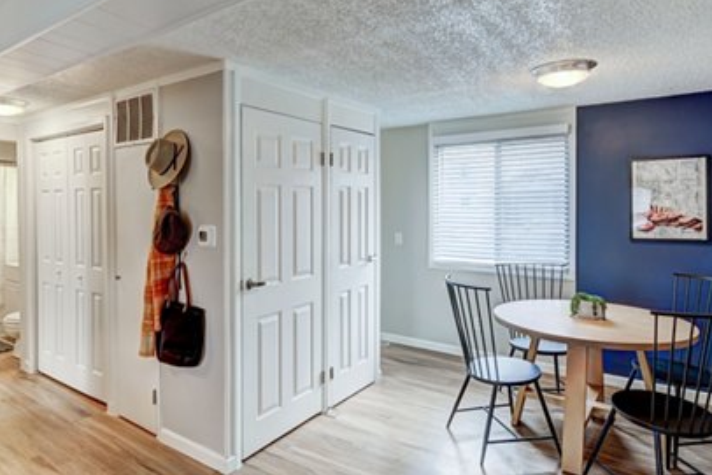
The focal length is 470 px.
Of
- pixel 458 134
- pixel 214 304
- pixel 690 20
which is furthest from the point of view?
pixel 458 134

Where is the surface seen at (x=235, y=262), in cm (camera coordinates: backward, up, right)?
(-257, -13, -68)

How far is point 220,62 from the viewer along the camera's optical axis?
2457 millimetres

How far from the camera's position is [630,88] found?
11.0ft

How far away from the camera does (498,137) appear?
13.9 ft

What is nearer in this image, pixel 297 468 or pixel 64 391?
pixel 297 468

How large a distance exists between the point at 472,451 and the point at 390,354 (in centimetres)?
179

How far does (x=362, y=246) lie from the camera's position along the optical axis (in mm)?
3770

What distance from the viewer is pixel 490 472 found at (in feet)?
8.77

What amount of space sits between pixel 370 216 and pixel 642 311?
1.98m

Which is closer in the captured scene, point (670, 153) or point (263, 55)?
point (263, 55)

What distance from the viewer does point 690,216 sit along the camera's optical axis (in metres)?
3.62

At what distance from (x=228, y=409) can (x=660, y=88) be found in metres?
3.54

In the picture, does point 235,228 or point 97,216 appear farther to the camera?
point 97,216

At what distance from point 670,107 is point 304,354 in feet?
10.7

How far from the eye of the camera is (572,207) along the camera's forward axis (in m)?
4.01

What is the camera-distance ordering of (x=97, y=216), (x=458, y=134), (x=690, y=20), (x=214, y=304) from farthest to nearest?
(x=458, y=134) → (x=97, y=216) → (x=214, y=304) → (x=690, y=20)

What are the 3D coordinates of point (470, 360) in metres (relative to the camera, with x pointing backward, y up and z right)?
(-2.97, -0.75, 0.69)

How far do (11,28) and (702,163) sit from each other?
14.0ft

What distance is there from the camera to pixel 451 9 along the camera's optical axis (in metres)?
1.90

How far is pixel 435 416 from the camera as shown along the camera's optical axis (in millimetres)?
3346

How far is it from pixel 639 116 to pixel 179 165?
343 cm

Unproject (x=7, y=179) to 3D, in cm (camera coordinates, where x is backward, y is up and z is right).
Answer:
(-512, 67, -404)
